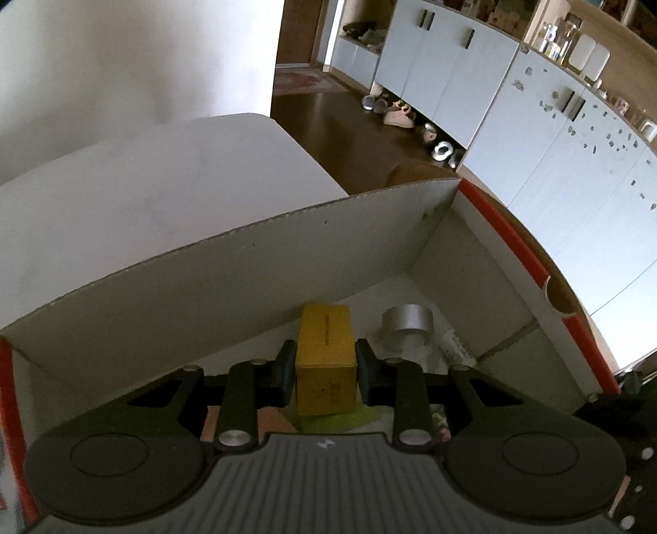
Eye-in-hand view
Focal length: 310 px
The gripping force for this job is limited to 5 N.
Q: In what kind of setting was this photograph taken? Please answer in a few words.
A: An indoor room with white cabinets.
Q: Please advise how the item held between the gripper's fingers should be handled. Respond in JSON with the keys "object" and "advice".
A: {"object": "small yellow box", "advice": "Hold it by opposite sides with light, even pressure to avoid crushing it, and lift it straight up before moving it sideways."}
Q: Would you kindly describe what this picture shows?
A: A black two-fingered gripper holds a small yellow box inside an open cardboard box with red edging, with a white surface and white cabinets in the background.
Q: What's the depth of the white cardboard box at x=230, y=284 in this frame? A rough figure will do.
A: about 14 centimeters
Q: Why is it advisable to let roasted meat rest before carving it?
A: Resting allows the juices to redistribute, so that the meat remains moist when it is carved.
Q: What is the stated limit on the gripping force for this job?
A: The gripping force is limited to 5 N.
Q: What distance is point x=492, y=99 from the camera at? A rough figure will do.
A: about 129 centimeters
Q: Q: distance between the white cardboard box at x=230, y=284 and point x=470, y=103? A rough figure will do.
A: about 183 centimeters
